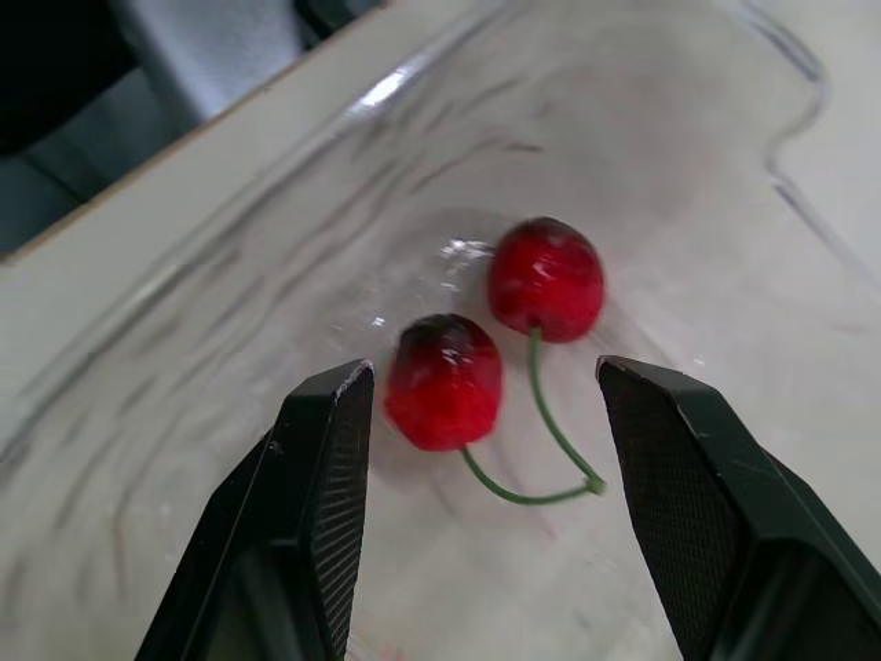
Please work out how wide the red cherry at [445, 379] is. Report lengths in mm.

Maybe 25mm.

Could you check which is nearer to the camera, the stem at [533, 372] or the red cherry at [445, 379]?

The red cherry is closer to the camera.

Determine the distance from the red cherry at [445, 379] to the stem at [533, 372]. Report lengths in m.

roughly 0.038m

